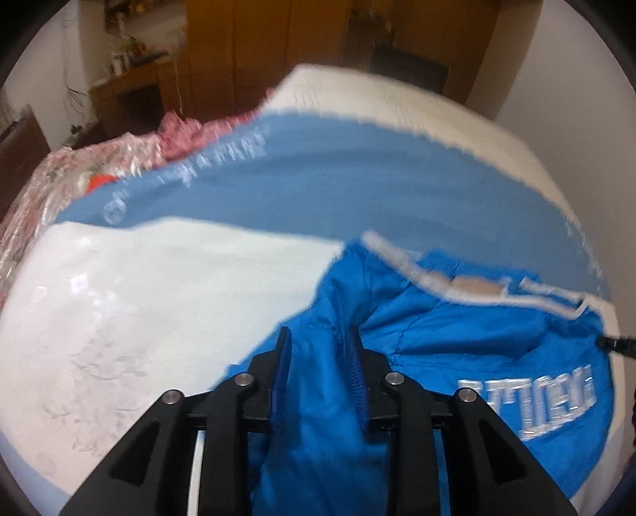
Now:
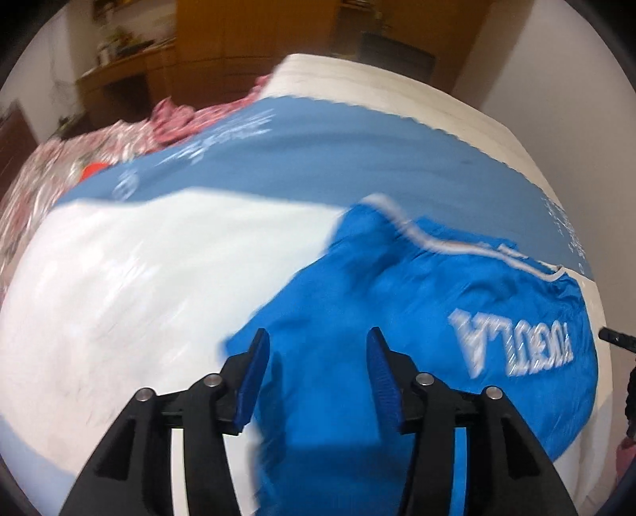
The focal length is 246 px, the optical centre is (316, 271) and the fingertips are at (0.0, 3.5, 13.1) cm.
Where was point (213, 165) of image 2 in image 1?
[205, 188]
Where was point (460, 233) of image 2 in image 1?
[476, 268]
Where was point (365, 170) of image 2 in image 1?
[371, 195]
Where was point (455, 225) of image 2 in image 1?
[470, 256]
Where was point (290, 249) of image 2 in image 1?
[279, 291]
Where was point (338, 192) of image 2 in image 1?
[339, 221]
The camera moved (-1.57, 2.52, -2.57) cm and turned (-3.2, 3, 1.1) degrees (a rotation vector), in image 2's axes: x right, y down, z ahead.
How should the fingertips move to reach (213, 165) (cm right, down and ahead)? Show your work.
Same point in image 1: (205, 188)
Lens distortion: large, but it has little effect on this depth
Without the rotation = (205, 188) rotated by (3.2, -3, -1.1) degrees = (185, 172)
Shift in x = 185 - 213 = -28 px
Pixels from centre = 185 - 316 = -131 px
Depth = (focal length * move right - pixels from centre * move ahead) / shift = (246 * (-1.57) - (-131) * (-2.57)) / (-28) = (-386.22 - 336.67) / (-28) = -722.89 / (-28) = 25.8 cm
Right of the camera ~ -12.5 cm
Down from the camera ~ -12.8 cm
From the fingertips = (right, down, depth) - fingertips = (-12.5, -12.8, 25.8) - (0.0, 3.5, 13.1) = (-12.5, -16.3, 12.7) cm
Is that point where the fingertips would close? no
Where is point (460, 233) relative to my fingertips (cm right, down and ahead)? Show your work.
Same point in image 1: (476, 268)
Lens distortion: too large to triangulate
Depth by eye ~ 25.3 cm
Right of the camera ~ 17.2 cm
Down from the camera ~ -4.4 cm
From the fingertips = (right, down, depth) - fingertips = (17.2, -4.4, 25.3) - (0.0, 3.5, 13.1) = (17.2, -7.9, 12.2) cm
Is that point where the fingertips would close? no
